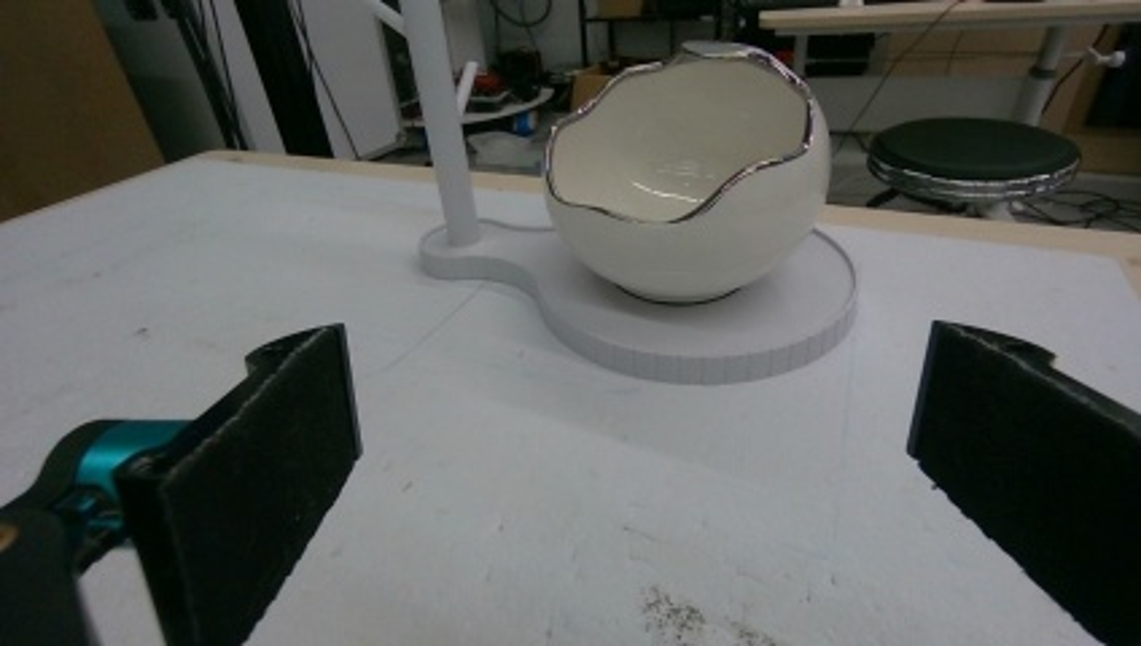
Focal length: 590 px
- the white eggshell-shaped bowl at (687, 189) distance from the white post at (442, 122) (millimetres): 139
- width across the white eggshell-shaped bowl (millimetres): 123
